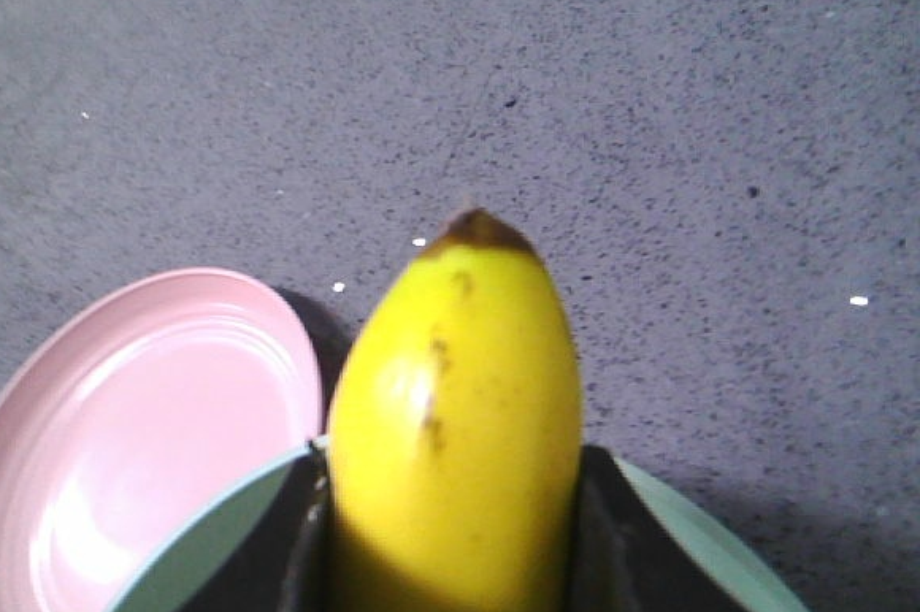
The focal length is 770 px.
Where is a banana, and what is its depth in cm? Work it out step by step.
Location: (456, 414)
Edge pixels: (328, 449), (577, 454)
Apparent size = √((577 − 328)² + (454 − 449)²) = 249 px
Physical size ≈ 3.2 cm
Depth = focal length × physical size / apparent size = 770 × 3.2 / 249 = 9.9 cm
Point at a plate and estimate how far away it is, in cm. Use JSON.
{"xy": [181, 382], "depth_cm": 36.6}
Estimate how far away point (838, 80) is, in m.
0.32
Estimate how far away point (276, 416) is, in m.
0.33
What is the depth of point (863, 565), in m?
0.23
